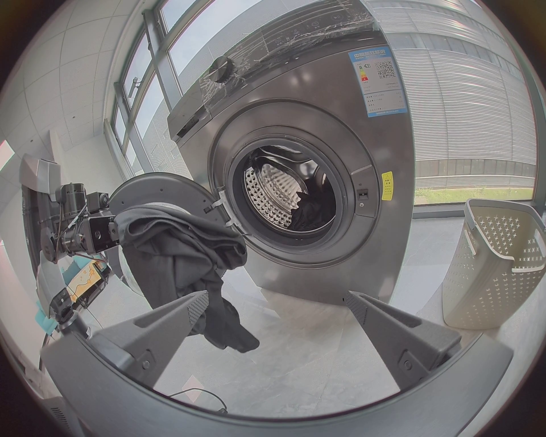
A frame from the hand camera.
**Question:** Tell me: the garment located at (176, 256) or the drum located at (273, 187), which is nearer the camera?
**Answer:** the garment

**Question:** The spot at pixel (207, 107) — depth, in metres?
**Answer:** 0.277 metres

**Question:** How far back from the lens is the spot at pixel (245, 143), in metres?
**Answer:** 0.309 metres

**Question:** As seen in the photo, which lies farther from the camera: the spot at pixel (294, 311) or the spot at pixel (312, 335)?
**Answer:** the spot at pixel (294, 311)

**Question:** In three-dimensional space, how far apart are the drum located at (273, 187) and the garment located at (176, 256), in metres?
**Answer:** 0.534 metres

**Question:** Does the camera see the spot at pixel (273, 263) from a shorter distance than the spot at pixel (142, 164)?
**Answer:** yes

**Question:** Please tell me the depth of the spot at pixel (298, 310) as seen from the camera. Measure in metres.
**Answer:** 0.549 metres

